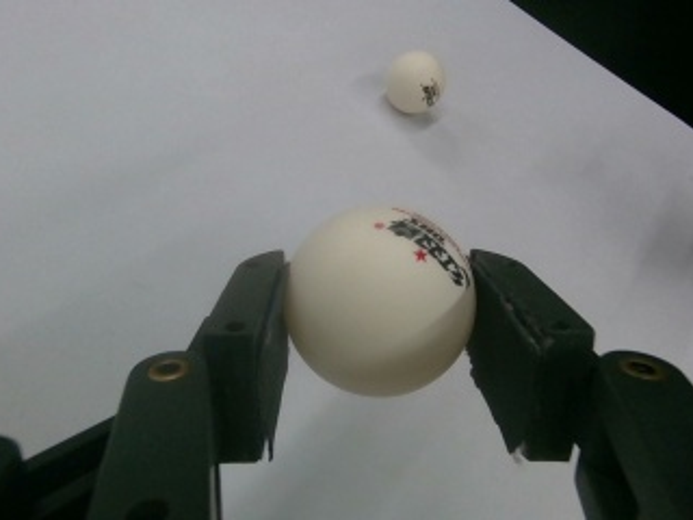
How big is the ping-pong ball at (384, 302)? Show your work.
Physical size: about 3.4 cm
Edges: (284, 302), (475, 302)
Apparent size = 475 - 284 = 191 px
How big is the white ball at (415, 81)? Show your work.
Physical size: about 3.7 cm
Edges: (415, 53), (415, 113)
Apparent size = 113 - 53 = 60 px
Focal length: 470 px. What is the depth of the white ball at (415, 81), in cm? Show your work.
Depth = focal length * physical size / apparent size = 470 * 3.7 / 60 = 29.0 cm
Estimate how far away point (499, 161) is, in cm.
32.7
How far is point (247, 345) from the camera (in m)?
0.070
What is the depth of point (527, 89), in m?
0.395
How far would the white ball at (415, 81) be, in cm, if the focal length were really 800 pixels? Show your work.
Depth = focal length * physical size / apparent size = 800 * 3.7 / 60 = 49.3 cm
